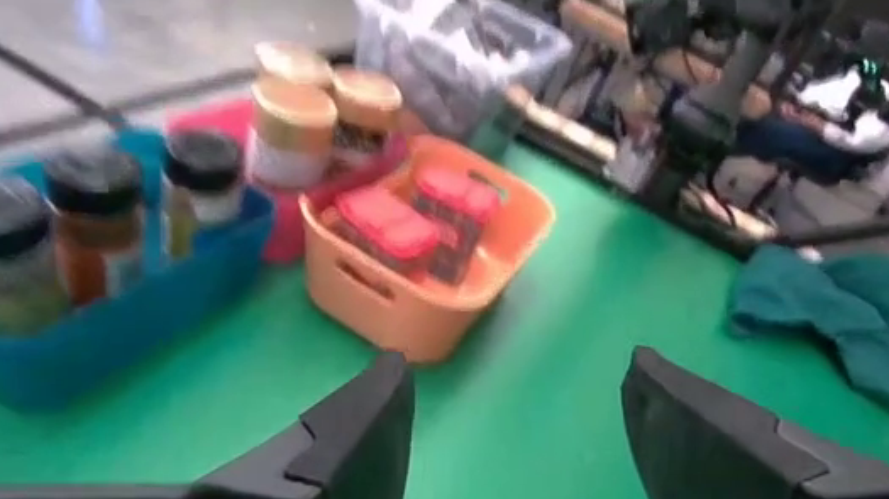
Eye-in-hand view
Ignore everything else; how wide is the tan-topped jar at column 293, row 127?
Close to 2.2 inches.
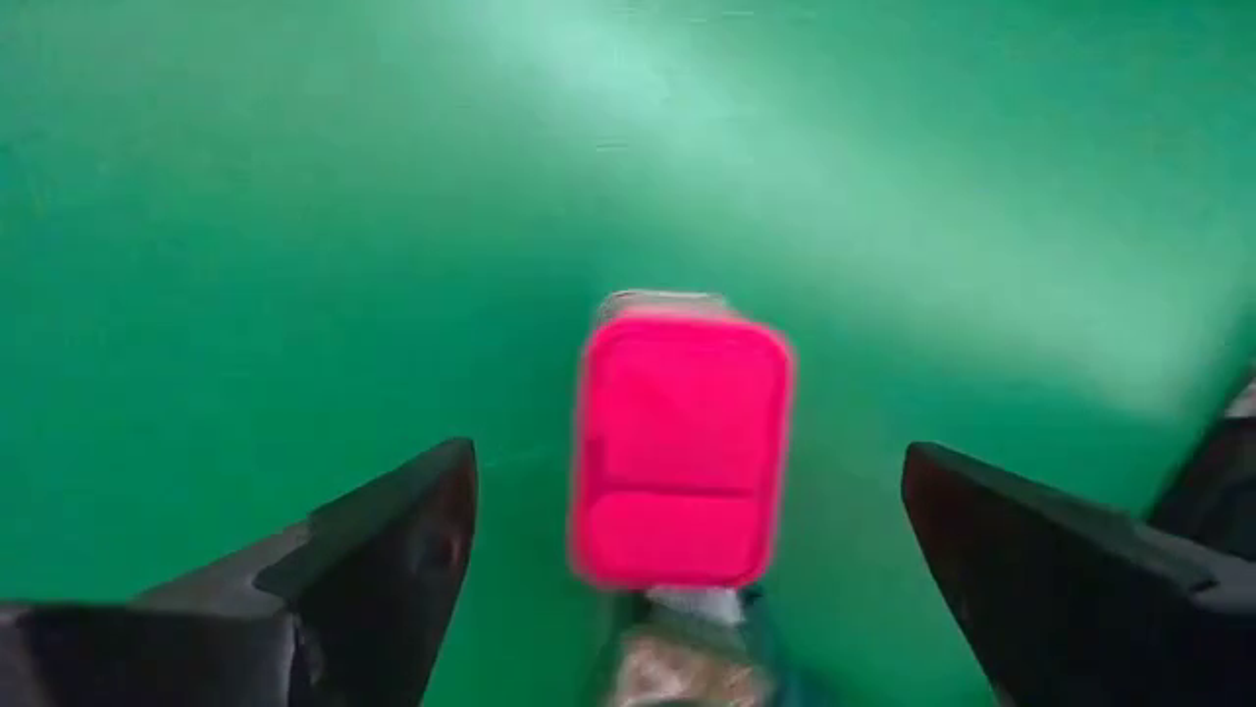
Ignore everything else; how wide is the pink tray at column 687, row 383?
Close to 1.9 inches.
